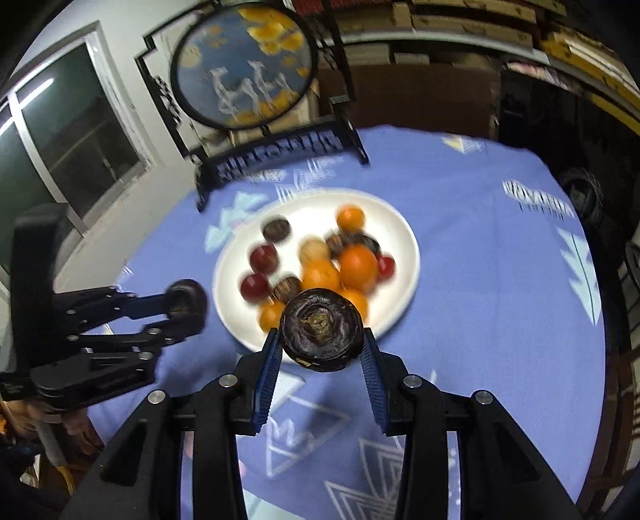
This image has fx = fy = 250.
What's the length of the vector from point column 178, row 252 to point column 526, row 259 (cm)? Digits only. 57.8
Measure how far point column 174, row 378 and point column 393, row 114 are from each other. Report lengths in cm. Digits only. 120.0
In this picture, how far from the camera is point column 174, row 378 (cm)? Digits only. 25.7
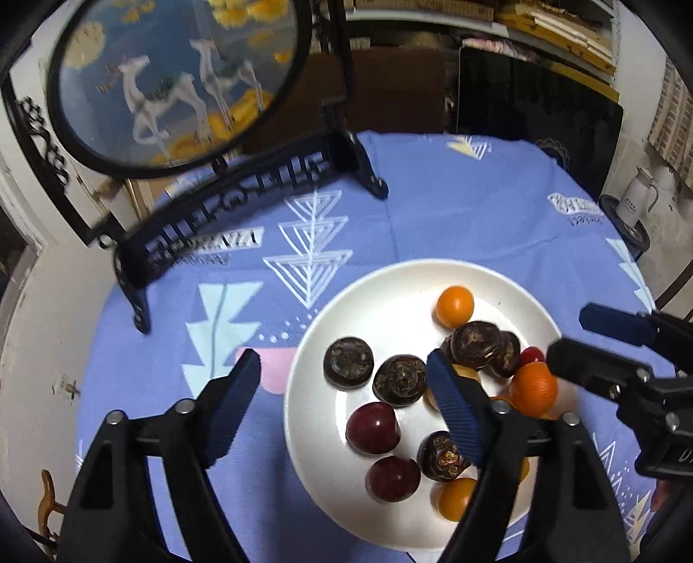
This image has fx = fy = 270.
What's the length of the vector from point column 391, row 489 to point column 412, row 414 (cm)? Digits only. 6.9
Measure how far point column 418, row 205 and point column 422, row 409 are from each other. Report lengths in cm. Digits only. 25.9
In this picture, how far from the camera is point column 422, row 409 (cm)? Digits only. 19.4
